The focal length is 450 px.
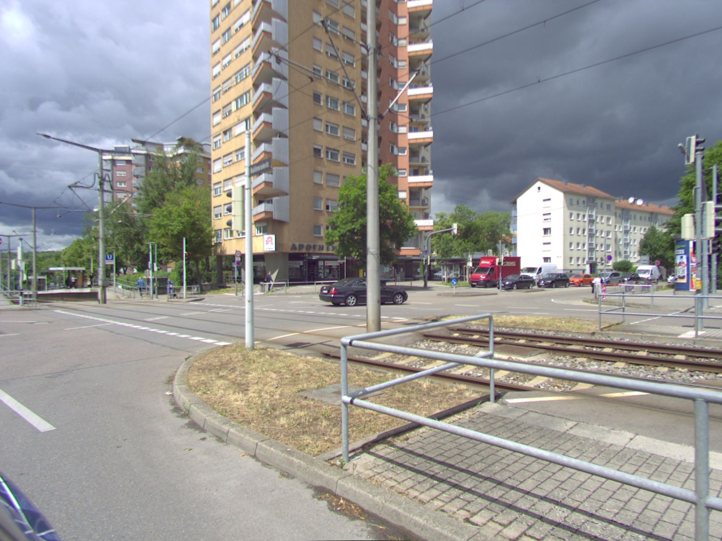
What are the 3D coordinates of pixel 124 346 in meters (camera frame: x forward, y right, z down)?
(9.97, -5.19, 1.63)

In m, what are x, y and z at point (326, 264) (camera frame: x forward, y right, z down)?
(48.52, -3.69, -0.65)

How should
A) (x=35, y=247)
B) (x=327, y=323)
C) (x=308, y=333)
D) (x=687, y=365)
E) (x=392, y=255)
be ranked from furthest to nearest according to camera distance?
1. (x=35, y=247)
2. (x=392, y=255)
3. (x=327, y=323)
4. (x=308, y=333)
5. (x=687, y=365)

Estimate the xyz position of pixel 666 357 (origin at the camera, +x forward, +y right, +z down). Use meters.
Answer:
(8.69, 5.95, 1.65)

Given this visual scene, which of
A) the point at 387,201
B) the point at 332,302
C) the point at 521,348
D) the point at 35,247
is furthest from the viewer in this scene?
the point at 35,247

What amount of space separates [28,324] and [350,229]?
25359mm

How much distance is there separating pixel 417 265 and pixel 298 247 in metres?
21.9

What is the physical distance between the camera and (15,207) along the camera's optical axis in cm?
4723

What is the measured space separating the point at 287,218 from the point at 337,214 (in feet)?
19.2

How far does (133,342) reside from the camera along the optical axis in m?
10.6

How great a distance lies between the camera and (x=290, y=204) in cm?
4551

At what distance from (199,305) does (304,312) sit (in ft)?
32.9

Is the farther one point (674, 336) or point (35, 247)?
point (35, 247)

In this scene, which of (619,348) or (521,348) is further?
(619,348)

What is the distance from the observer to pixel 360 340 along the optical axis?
10.1 m

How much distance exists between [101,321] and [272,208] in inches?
1087

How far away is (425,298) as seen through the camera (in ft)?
102

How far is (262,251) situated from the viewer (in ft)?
149

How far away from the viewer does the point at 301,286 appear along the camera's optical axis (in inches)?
1846

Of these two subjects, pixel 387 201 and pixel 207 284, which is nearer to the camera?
pixel 387 201

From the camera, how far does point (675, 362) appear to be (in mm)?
7651

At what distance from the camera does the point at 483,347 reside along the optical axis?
10.2 m

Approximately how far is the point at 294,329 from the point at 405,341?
346 centimetres
